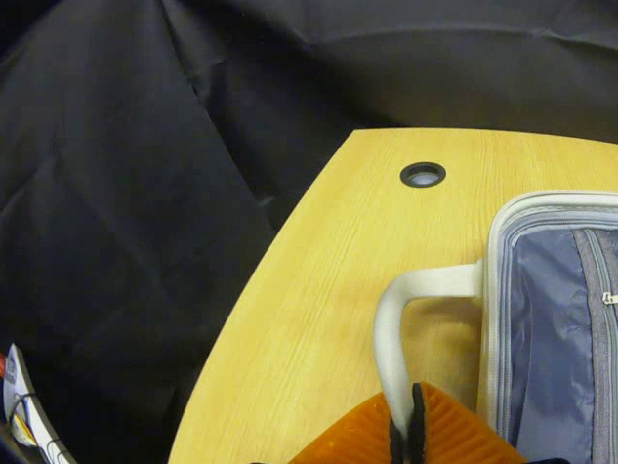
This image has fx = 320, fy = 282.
farther from camera (pixel column 433, row 165 vs the desk at column 314, row 294): pixel column 433, row 165
viewer distance to pixel column 269, row 423: 15.4 centimeters
pixel column 243, row 125 depth estimate: 50.4 centimeters
